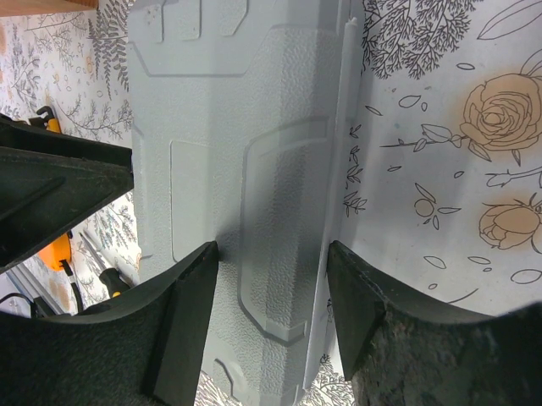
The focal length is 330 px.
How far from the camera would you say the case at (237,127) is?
From where the picture was taken, the case at (237,127) is about 0.128 m away.

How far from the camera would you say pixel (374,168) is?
From where the picture was taken, pixel (374,168) is about 0.147 m away.

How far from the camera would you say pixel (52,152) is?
From where the picture was taken, pixel (52,152) is about 0.205 m away.

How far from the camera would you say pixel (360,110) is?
From where the picture was taken, pixel (360,110) is about 0.146 m away.

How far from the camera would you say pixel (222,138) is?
From where the picture was taken, pixel (222,138) is about 0.134 m away.

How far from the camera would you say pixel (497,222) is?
From where the picture was taken, pixel (497,222) is about 0.122 m away.

